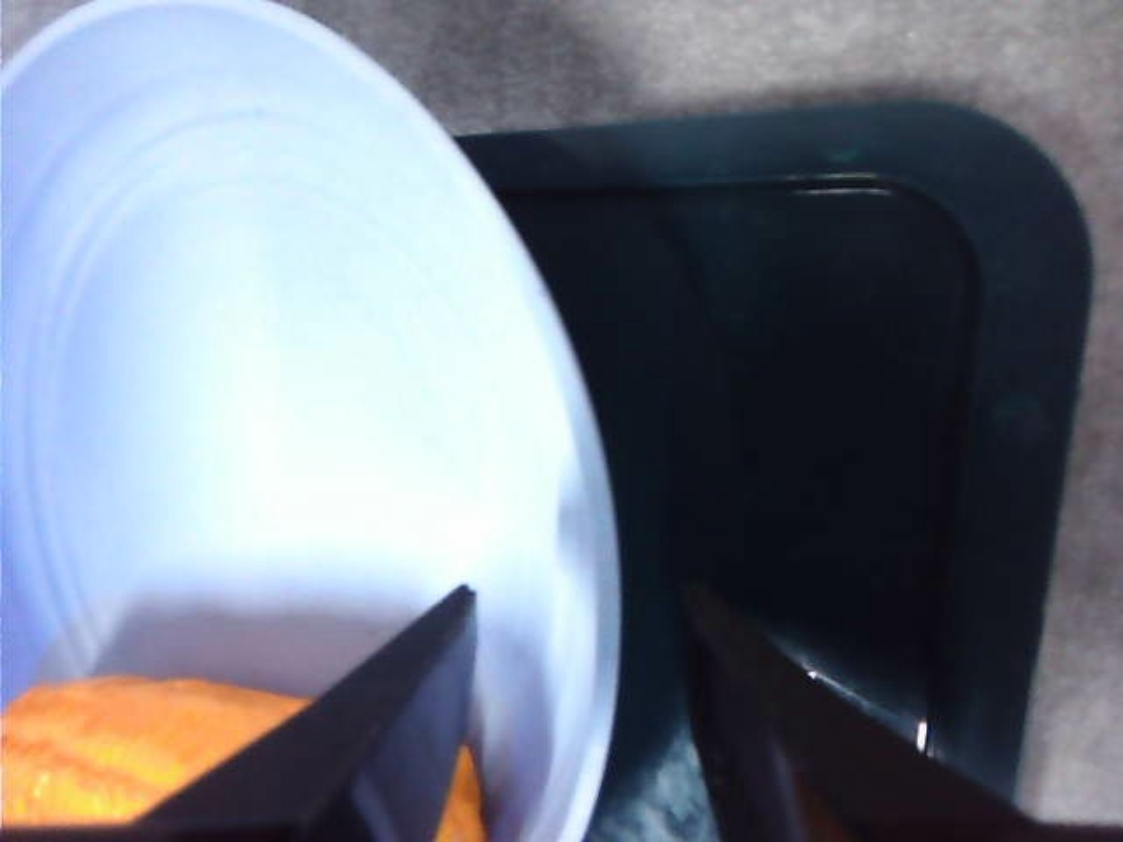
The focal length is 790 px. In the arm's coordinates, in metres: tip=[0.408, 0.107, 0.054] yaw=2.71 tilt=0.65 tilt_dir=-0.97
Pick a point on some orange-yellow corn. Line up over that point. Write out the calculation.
Orange-yellow corn: pixel (123, 746)
Going straight down, the gripper lands at: (584, 607)
Gap right in the image ≈ -0.083 m
Gap up in the image ≈ -0.034 m
Image right, in the arm's axes = (cos(yaw), sin(yaw)) = (cos(2.71), sin(2.71)) = (-0.908, 0.418)
Image up, in the arm's axes = (-sin(yaw), cos(yaw)) = (-0.418, -0.908)
Move = gap right · image right + gap up · image up = -0.083 · (-0.908, 0.418) + (-0.034) · (-0.418, -0.908) = (0.090, -0.004) m
New position = tip + move = (0.408, 0.107) + (0.090, -0.004) = (0.498, 0.103) m
Length of the move = √(0.090² + (-0.004)²) = 0.090 m
Lined up to begin with (within 0.02 m)? 0.090 ≥ 0.02, so no
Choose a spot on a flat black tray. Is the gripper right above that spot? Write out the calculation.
Flat black tray: pixel (825, 351)
Going straight down, the gripper lands at: (584, 607)
Gap right in the image ≈ 0.032 m
Gap up in the image ≈ 0.041 m
Image right, in the arm's axes = (cos(yaw), sin(yaw)) = (cos(2.71), sin(2.71)) = (-0.908, 0.418)
Image up, in the arm's axes = (-sin(yaw), cos(yaw)) = (-0.418, -0.908)
Move = gap right · image right + gap up · image up = 0.032 · (-0.908, 0.418) + 0.041 · (-0.418, -0.908) = (-0.046, -0.024) m
New position = tip + move = (0.408, 0.107) + (-0.046, -0.024) = (0.362, 0.083) m
Length of the move = √((-0.046)² + (-0.024)²) = 0.052 m
Lined up (within 0.02 m)? 0.052 ≥ 0.02, so no
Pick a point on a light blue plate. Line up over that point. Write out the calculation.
Light blue plate: pixel (265, 351)
Going straight down, the gripper lands at: (584, 607)
Gap right in the image ≈ -0.086 m
Gap up in the image ≈ 0.041 m
Image right, in the arm's axes = (cos(yaw), sin(yaw)) = (cos(2.71), sin(2.71)) = (-0.908, 0.418)
Image up, in the arm's axes = (-sin(yaw), cos(yaw)) = (-0.418, -0.908)
Move = gap right · image right + gap up · image up = -0.086 · (-0.908, 0.418) + 0.041 · (-0.418, -0.908) = (0.061, -0.073) m
New position = tip + move = (0.408, 0.107) + (0.061, -0.073) = (0.469, 0.034) m
Length of the move = √(0.061² + (-0.073)²) = 0.095 m
Lined up to begin with (within 0.02 m)? 0.095 ≥ 0.02, so no
